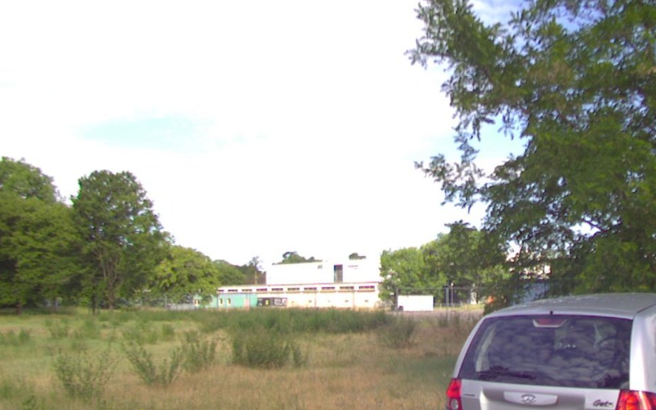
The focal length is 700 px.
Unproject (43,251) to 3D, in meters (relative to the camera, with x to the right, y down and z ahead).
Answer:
(-24.18, 4.11, 63.92)

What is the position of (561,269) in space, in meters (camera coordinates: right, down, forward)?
(2.95, 0.78, 8.46)

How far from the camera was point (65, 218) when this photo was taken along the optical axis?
65.6m

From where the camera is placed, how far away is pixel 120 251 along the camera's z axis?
54.4 m

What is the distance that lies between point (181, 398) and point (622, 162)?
23.1 ft

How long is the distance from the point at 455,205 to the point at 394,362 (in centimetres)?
399

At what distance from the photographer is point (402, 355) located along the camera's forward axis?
50.2 ft

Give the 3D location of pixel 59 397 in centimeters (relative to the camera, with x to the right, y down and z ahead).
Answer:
(-391, 278, 1065)

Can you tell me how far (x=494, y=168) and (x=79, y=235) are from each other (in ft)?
173

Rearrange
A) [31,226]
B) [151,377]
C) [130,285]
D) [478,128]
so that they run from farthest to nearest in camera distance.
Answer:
1. [31,226]
2. [130,285]
3. [151,377]
4. [478,128]

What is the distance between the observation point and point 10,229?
219 feet

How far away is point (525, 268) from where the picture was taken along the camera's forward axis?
877cm

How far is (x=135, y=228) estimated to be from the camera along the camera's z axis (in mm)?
55886

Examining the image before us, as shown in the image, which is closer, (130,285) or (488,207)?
(488,207)

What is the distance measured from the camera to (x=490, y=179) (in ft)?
37.2

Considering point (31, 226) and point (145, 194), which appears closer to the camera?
point (145, 194)

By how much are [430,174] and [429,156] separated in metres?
0.30

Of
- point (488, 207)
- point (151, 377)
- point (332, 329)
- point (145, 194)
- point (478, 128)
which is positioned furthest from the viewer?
point (145, 194)

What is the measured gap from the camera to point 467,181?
36.9 feet

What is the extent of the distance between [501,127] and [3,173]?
275 ft

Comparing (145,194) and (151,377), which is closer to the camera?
(151,377)

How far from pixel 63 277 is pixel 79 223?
4585 mm

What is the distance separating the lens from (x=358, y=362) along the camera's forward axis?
14.5m
